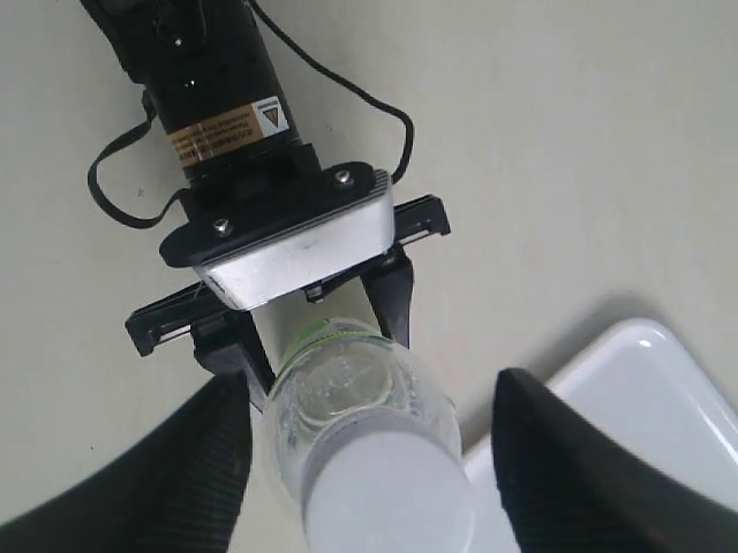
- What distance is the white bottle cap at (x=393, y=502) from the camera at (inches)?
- 5.0 in
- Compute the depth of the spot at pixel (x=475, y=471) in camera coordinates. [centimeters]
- 36.1 cm
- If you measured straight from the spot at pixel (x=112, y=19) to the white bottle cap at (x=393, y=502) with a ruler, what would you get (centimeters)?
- 21.2 cm
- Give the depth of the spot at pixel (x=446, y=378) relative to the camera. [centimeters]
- 36.4 cm
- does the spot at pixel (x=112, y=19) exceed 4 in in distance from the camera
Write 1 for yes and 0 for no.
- 1
